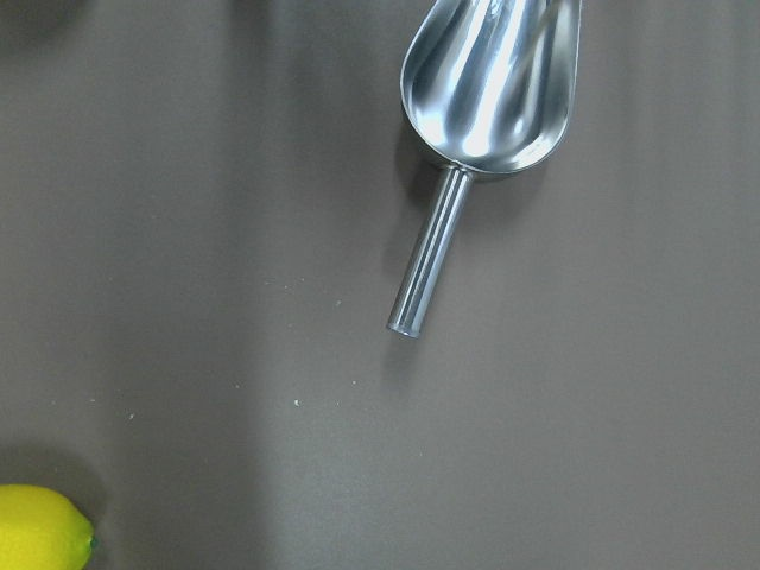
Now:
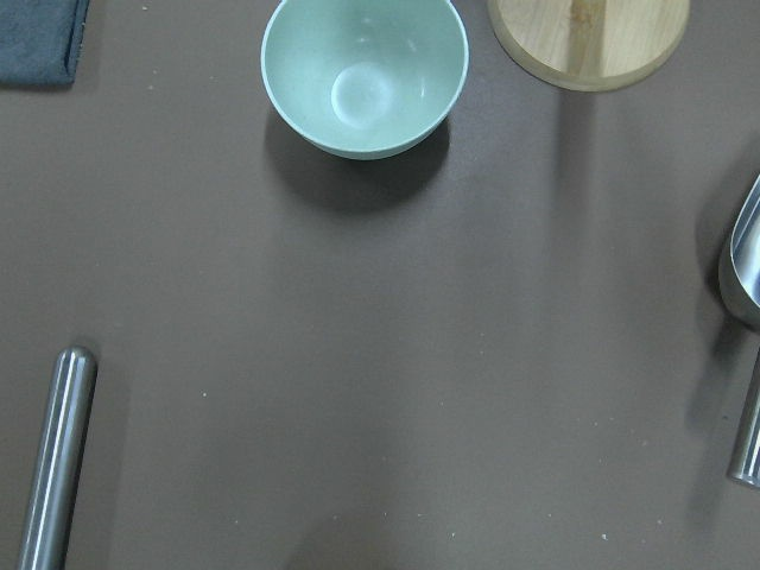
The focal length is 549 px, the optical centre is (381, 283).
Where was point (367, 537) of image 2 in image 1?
[34, 429]
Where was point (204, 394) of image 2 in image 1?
out of view
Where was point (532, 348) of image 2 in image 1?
[210, 208]
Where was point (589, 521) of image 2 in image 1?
[280, 389]
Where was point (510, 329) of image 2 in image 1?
[183, 188]
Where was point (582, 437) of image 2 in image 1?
[270, 302]
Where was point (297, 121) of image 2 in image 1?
out of view
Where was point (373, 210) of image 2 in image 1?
[6, 51]
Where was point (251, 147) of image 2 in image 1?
out of view
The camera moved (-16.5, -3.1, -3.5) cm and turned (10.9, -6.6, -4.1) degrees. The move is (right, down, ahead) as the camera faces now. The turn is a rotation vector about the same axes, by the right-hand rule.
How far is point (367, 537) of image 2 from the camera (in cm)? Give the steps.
In image 1: (34, 429)
Lens distortion: small
Corrected for the turn = (34, 429) rotated by (-10.9, 6.6, 4.1) degrees = (85, 510)
Parallax in x = 85 - 367 = -282 px
Pixels from centre = 85 - 381 = -296 px
Depth = (focal length · move right - pixels from centre · move ahead) / parallax = (549 · (-16.5) - (-296) · (-3.5)) / (-282) = (-9058.5 - 1036) / (-282) = -10094.5 / (-282) = 35.8 cm
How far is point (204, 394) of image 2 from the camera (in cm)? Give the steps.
In image 1: out of view, so can't triangulate
Depth ≈ 37.7 cm
